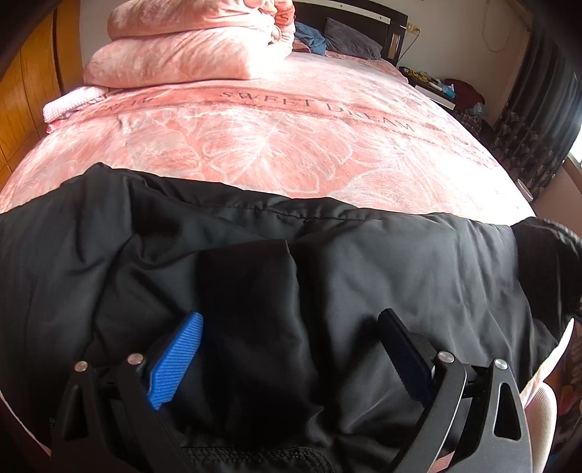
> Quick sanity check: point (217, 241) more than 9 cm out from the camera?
yes
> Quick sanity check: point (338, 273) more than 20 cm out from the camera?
no
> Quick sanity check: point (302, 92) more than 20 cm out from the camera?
yes
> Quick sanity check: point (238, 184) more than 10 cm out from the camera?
yes
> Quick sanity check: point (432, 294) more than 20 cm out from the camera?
no
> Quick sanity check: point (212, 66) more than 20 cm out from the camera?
yes
